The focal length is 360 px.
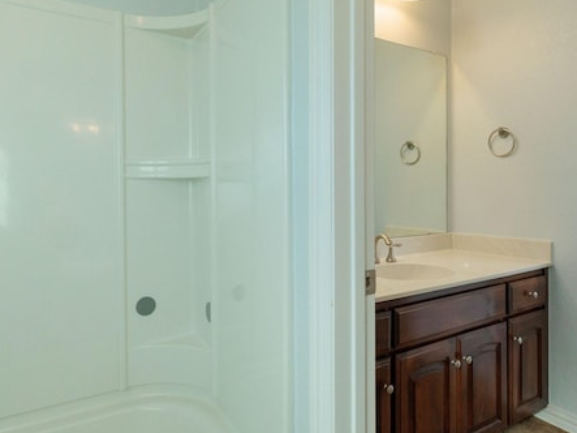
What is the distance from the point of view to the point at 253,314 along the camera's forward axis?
45.8 inches

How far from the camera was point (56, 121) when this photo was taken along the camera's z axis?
142 cm

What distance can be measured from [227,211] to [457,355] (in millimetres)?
1063

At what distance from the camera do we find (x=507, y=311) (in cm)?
163

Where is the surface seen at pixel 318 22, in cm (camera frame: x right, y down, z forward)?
(7, -44, 81)

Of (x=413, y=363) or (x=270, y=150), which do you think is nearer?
(x=270, y=150)

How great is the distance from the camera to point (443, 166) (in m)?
2.22

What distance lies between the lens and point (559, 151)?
1.76 metres

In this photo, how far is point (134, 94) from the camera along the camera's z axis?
1.56m

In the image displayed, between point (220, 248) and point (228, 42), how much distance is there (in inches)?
29.8

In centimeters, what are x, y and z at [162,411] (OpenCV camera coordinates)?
(-52, 80, 153)

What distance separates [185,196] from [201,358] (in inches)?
28.5

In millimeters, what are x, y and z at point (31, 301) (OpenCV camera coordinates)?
(-1001, 330, 1422)

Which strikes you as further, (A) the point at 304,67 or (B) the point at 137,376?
(B) the point at 137,376

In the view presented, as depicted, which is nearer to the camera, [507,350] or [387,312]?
[387,312]

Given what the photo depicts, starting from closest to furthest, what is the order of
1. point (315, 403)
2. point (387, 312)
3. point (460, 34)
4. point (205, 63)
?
point (315, 403)
point (387, 312)
point (205, 63)
point (460, 34)

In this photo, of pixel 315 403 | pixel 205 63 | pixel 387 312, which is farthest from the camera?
pixel 205 63

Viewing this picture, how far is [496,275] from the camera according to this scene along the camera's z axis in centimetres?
155

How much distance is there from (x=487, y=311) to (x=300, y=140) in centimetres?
118

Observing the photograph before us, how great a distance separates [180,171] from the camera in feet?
5.14

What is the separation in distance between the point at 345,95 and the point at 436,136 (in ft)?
5.22

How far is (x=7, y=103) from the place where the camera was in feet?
4.39

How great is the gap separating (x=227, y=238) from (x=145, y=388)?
82cm
